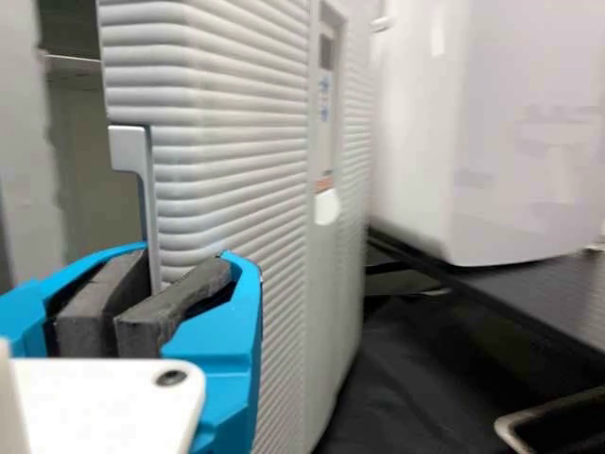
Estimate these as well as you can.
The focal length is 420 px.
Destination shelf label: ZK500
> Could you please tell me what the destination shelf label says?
The destination shelf label says ZK500.
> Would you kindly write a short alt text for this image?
A blue gripper with dark pads in front of a pale, ribbed upright panel, with a blurry white object on a dark surface to the right.
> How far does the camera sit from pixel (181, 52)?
About 12.5 cm.
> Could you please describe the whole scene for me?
A blue and white gripper with dark grey pads reaches in from the lower left, close to a pale panel with horizontal ridges and a grey strip at its edge. To the right, a large, blurry white object rests on a dark surface, with dark material below it.
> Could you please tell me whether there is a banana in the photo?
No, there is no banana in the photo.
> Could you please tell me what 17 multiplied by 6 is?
17 multiplied by 6 is 102.
